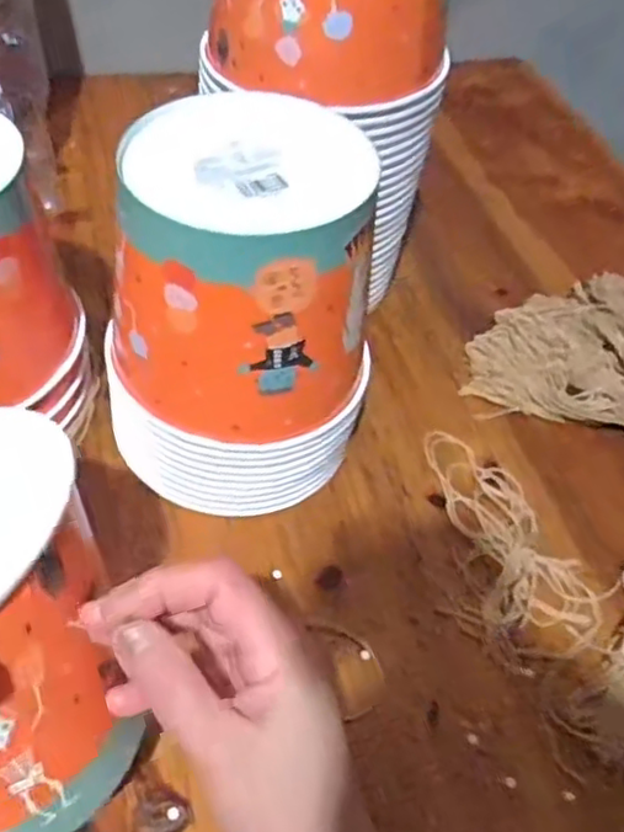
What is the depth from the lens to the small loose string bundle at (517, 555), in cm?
46.9
